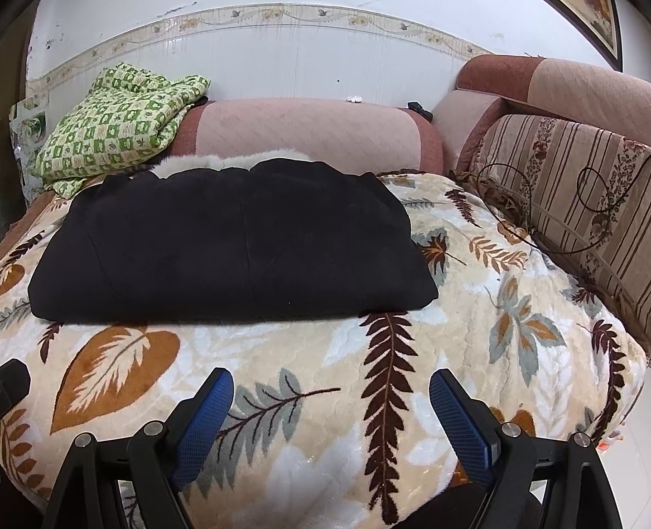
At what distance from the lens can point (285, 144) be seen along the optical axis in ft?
2.203

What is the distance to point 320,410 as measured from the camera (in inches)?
7.39

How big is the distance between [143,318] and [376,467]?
0.248 m

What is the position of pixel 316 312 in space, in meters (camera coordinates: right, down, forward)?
(-0.009, 0.046, 0.265)

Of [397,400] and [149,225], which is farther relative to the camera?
[149,225]

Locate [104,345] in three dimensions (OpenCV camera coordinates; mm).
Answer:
(-221, 73, 204)

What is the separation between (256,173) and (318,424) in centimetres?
28.1

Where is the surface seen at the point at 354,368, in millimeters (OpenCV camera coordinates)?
(24, 88, 223)

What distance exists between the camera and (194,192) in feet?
0.900

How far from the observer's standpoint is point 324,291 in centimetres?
25.7

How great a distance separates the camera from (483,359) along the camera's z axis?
23.2cm

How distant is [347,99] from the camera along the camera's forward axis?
2.881 ft

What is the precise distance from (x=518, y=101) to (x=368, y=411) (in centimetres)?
89.6

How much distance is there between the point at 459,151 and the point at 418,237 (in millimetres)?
518

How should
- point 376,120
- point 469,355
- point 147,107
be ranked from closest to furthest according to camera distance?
point 469,355 < point 147,107 < point 376,120

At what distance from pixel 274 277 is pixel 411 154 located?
661 millimetres

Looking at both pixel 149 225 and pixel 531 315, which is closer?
pixel 149 225

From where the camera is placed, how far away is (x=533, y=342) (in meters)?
0.249

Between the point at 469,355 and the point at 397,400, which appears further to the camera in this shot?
the point at 469,355

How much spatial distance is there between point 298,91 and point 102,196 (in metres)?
0.790

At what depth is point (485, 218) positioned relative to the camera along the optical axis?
57.9 centimetres

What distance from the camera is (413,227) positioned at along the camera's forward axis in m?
0.460

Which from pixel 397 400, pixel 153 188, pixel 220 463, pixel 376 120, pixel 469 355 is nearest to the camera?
pixel 220 463
